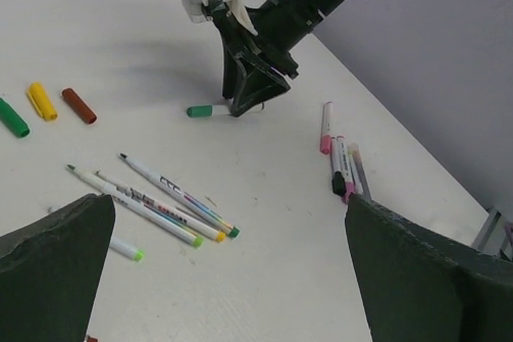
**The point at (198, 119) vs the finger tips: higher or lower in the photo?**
higher

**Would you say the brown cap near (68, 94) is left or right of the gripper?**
left

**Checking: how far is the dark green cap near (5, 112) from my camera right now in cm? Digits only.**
34.4

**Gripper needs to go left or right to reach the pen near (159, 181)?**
left

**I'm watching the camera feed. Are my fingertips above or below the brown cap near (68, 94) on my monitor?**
below

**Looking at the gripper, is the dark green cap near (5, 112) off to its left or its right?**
left

